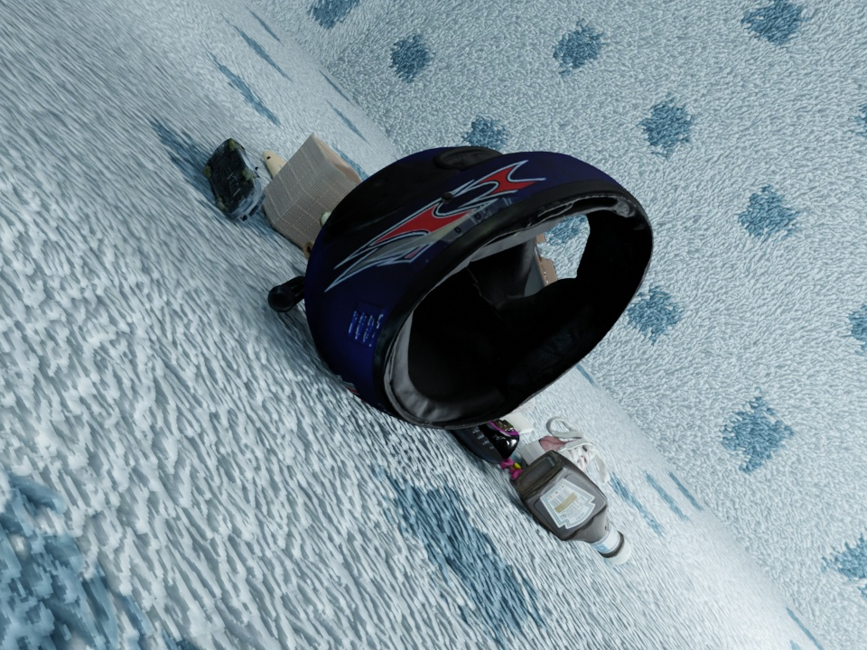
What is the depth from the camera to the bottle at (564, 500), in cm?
101.1
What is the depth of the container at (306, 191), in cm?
105.3
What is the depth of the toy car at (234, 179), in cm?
93.6
